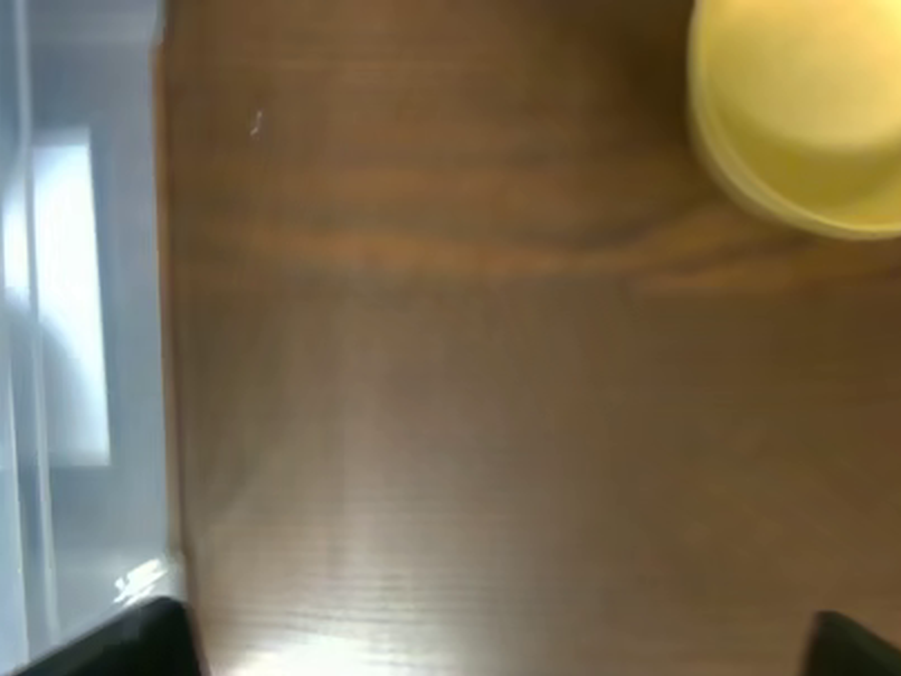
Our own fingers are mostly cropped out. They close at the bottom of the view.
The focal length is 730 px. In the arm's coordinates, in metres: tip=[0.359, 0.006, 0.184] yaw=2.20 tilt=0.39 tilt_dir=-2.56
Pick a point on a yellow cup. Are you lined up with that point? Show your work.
Yellow cup: pixel (870, 101)
Going straight down, the gripper lands at: (483, 471)
Error right in the image ≈ 0.148 m
Error up in the image ≈ 0.144 m
Image right, in the arm's axes = (cos(yaw), sin(yaw)) = (cos(2.20), sin(2.20)) = (-0.589, 0.808)
Image up, in the arm's axes = (-sin(yaw), cos(yaw)) = (-0.808, -0.589)
Move = error right · image right + error up · image up = 0.148 · (-0.589, 0.808) + 0.144 · (-0.808, -0.589) = (-0.204, 0.035) m
New position = tip + move = (0.359, 0.006) + (-0.204, 0.035) = (0.155, 0.041) m
Length of the move = √((-0.204)² + 0.035²) = 0.207 m
Lined up (within 0.02 m)? 0.207 ≥ 0.02, so no
